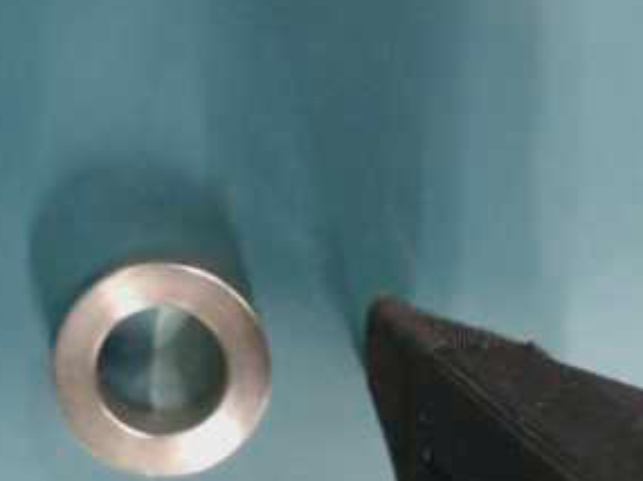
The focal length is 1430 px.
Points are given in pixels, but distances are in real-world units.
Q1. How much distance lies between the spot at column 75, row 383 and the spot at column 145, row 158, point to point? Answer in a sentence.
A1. The segment joining the spot at column 75, row 383 and the spot at column 145, row 158 has a length of 26 millimeters.

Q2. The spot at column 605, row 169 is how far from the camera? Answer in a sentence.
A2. The camera is separated from the spot at column 605, row 169 by 168 millimeters.

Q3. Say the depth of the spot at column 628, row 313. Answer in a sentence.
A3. From where the picture was taken, the spot at column 628, row 313 is about 170 millimeters away.

